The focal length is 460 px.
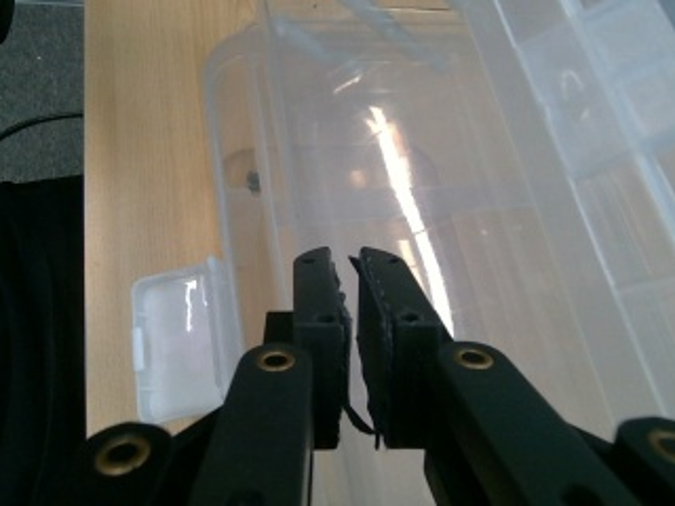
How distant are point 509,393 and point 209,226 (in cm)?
27.3

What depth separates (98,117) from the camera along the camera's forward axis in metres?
0.320

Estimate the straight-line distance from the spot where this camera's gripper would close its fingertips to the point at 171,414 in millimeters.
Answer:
128

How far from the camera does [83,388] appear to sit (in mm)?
276

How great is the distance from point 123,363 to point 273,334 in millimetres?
219

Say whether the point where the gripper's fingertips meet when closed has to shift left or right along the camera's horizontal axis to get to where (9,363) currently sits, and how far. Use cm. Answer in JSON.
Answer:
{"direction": "left", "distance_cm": 18.9}

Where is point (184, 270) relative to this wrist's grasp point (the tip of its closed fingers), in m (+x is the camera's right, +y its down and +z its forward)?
(-0.075, 0.002, 0.104)

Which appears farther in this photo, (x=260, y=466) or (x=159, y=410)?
(x=159, y=410)

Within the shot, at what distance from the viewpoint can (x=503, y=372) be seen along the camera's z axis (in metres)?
0.068

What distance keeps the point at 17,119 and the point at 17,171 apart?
0.447ft

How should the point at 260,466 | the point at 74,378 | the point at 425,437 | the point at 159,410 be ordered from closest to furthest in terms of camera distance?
1. the point at 260,466
2. the point at 425,437
3. the point at 159,410
4. the point at 74,378

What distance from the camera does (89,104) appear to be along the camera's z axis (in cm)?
32.2

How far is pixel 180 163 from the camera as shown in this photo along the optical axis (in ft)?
1.057

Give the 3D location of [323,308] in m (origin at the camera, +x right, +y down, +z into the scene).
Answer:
(-0.003, 0.010, 0.083)

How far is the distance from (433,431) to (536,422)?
2.2 centimetres

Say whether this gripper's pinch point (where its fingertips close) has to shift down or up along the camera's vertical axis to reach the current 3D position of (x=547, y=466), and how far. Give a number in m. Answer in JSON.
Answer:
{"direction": "down", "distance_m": 0.017}

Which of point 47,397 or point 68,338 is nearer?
point 47,397

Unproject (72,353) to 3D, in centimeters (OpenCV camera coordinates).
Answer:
(-16.9, 6.4, 28.1)

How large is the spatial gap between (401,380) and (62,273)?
30.6 cm

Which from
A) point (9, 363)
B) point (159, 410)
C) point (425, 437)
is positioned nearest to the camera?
point (425, 437)

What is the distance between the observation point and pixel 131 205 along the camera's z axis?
30.2 cm

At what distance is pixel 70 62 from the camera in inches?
41.47

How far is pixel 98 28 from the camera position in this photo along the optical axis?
1.143 feet

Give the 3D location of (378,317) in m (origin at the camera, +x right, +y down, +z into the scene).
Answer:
(0.007, 0.012, 0.083)

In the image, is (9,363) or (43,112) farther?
(43,112)

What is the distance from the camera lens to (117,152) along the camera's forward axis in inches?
12.34

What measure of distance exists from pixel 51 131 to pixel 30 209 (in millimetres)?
793
